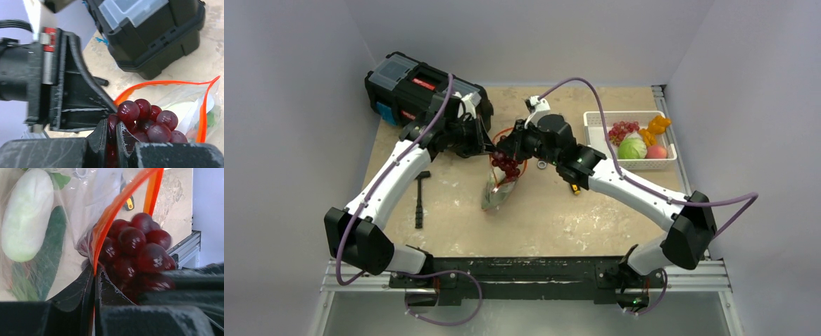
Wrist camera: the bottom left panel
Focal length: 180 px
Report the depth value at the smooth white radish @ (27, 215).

228 millimetres

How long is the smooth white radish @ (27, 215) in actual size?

135 millimetres

